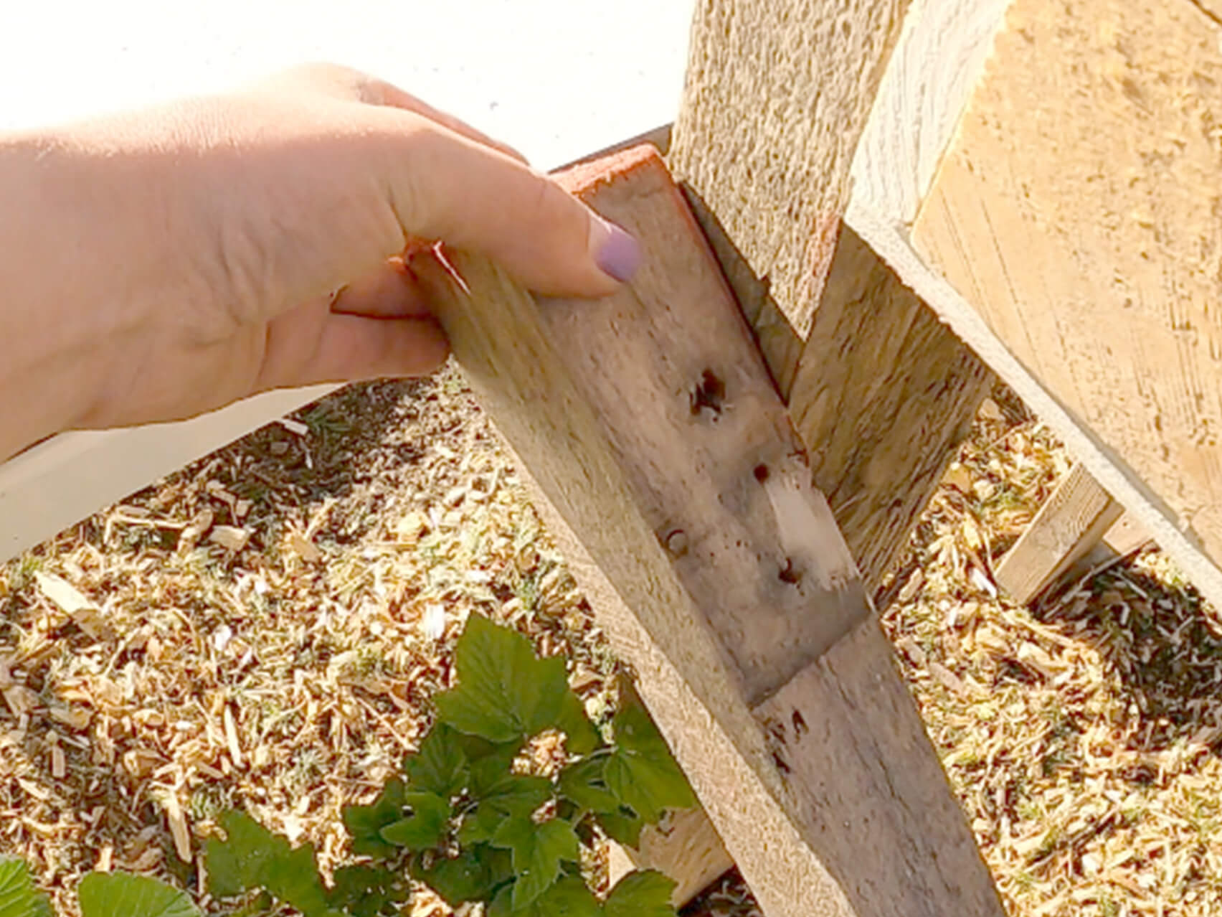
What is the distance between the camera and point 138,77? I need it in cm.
76.6
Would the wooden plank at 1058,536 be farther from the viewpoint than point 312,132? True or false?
True
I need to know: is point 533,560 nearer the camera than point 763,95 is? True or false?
False
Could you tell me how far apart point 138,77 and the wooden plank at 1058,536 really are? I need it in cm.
82.4
